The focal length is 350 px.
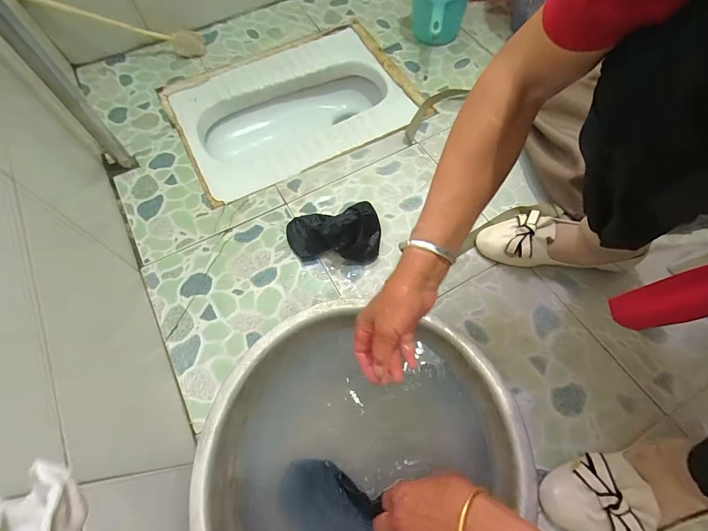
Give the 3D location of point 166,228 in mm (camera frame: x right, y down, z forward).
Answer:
(-346, -68, 648)

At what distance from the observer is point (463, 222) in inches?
13.51

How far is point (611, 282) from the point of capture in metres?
0.58

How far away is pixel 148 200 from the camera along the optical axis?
67.5cm

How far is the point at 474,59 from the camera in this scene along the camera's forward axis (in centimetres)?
82.6

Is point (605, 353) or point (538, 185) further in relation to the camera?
point (538, 185)

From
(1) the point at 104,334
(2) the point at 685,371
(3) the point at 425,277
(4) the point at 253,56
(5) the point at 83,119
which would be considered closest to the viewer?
(3) the point at 425,277

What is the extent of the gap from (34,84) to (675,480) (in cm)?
102.8

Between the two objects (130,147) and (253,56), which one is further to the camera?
(253,56)

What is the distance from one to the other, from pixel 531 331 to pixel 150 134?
0.84m

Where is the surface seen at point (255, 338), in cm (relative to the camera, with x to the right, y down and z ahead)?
(-15.7, 11.5, 55.5)

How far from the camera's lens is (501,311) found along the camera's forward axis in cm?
56.1

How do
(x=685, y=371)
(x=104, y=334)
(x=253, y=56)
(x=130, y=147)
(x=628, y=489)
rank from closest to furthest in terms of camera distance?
(x=628, y=489) → (x=104, y=334) → (x=685, y=371) → (x=130, y=147) → (x=253, y=56)

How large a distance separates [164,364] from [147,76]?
715mm

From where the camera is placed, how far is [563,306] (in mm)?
557

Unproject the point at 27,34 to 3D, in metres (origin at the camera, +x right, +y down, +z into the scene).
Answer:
(-0.454, -0.321, 0.488)

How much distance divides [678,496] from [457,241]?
1.252 feet

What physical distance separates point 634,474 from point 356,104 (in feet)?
3.00

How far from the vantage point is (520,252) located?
0.56m

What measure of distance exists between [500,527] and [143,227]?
0.69m

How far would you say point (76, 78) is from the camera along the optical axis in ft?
2.78

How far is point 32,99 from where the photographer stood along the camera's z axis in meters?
0.55

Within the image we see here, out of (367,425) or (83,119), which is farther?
(83,119)
